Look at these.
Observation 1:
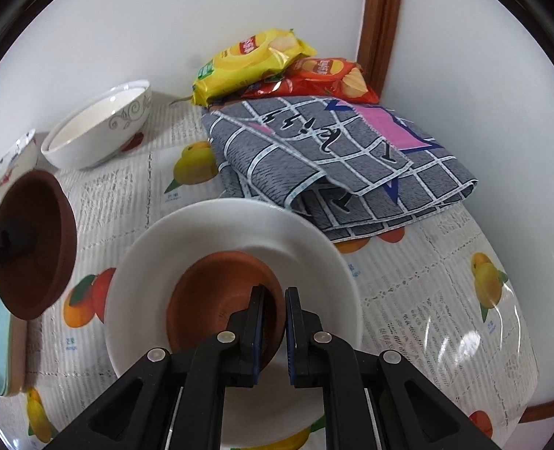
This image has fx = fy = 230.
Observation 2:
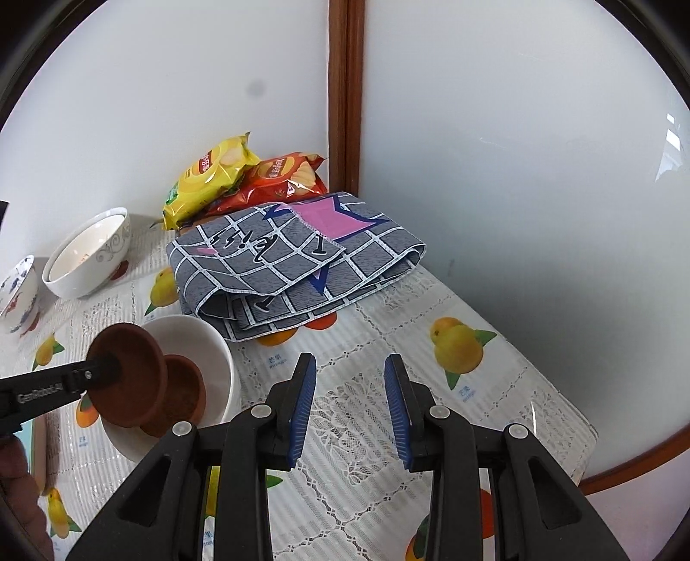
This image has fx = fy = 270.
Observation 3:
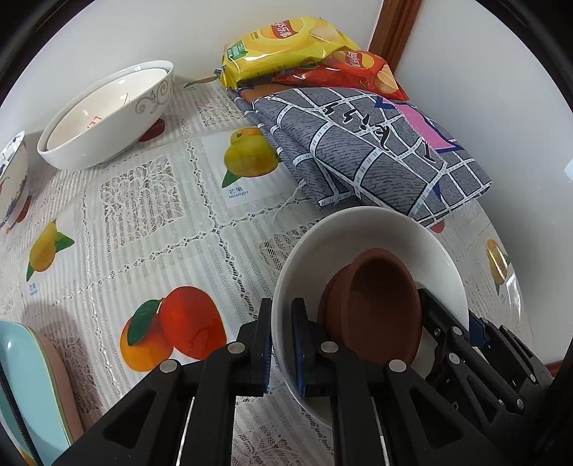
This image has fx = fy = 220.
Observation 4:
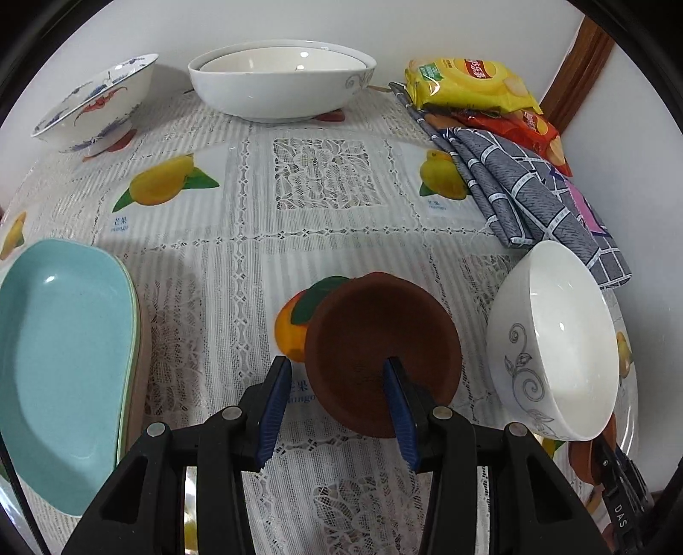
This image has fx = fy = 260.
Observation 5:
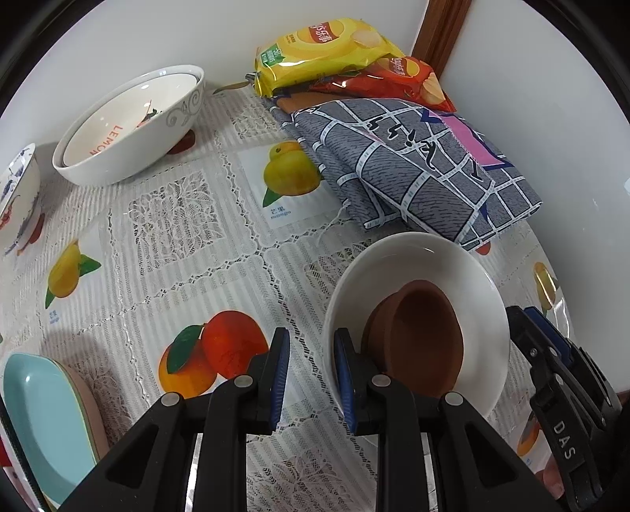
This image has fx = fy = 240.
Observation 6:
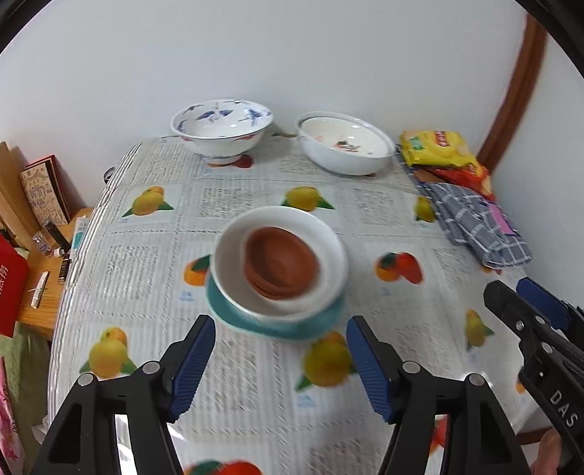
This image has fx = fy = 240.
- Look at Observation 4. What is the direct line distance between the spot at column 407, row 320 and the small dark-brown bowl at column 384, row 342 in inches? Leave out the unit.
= 0.6
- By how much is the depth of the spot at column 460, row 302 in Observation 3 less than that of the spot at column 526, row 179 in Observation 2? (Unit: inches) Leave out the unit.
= 6.2
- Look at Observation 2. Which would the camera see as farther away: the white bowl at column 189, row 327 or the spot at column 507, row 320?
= spot at column 507, row 320
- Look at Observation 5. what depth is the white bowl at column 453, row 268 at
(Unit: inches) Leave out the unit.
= 5.3
